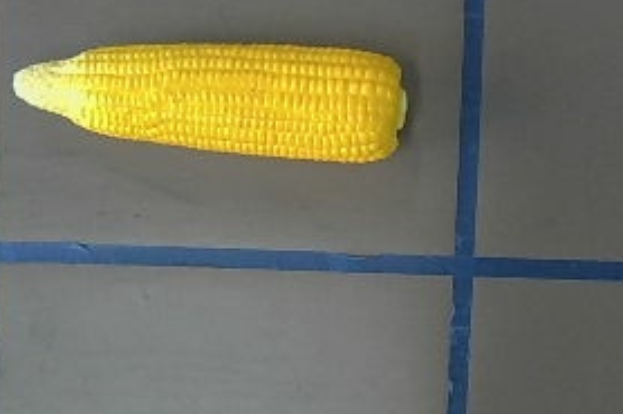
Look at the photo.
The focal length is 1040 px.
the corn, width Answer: The real-world width of the corn is close to 4.7 cm.
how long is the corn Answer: The physical length of the corn comes to roughly 18.4 cm.
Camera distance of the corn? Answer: Relative to the camera, the corn sits at a depth of 46.2 cm.
